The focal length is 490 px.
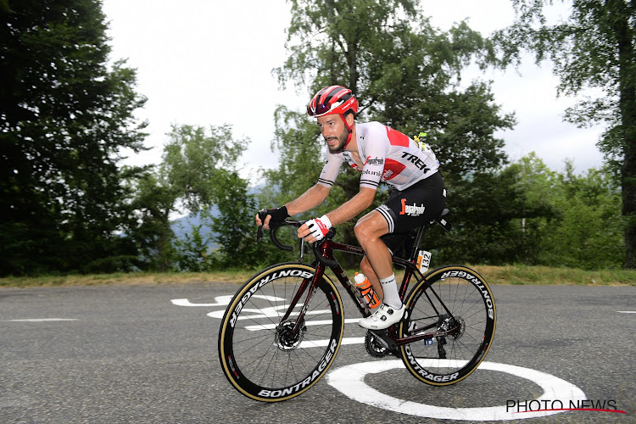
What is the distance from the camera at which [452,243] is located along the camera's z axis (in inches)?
989

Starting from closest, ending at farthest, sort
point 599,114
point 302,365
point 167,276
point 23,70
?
point 302,365 → point 167,276 → point 23,70 → point 599,114

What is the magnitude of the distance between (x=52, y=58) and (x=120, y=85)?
268 cm

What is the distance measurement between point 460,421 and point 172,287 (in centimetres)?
805

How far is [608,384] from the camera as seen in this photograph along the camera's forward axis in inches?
140

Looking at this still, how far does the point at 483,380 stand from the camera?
377 centimetres

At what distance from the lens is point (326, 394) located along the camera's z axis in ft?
11.1

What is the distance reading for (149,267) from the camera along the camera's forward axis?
64.5 feet

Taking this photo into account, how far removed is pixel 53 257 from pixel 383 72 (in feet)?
52.1

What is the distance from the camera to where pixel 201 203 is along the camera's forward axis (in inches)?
1980

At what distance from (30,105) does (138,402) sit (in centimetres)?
1750

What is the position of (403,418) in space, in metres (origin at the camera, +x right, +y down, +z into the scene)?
(0.52, 1.25, 2.95)

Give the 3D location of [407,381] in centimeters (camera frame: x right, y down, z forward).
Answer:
(69, 130, 375)

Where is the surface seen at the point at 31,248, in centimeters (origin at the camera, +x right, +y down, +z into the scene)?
(-979, 123, 1667)

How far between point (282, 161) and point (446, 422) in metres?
28.7

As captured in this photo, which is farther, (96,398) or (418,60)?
(418,60)

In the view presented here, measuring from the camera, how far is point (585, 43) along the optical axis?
1838cm

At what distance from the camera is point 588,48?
18000 millimetres

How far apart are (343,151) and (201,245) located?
1430cm

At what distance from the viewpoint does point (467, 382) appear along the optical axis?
3.78 m

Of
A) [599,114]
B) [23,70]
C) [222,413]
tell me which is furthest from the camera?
[599,114]

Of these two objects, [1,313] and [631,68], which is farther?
[631,68]

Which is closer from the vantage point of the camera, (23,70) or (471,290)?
(471,290)
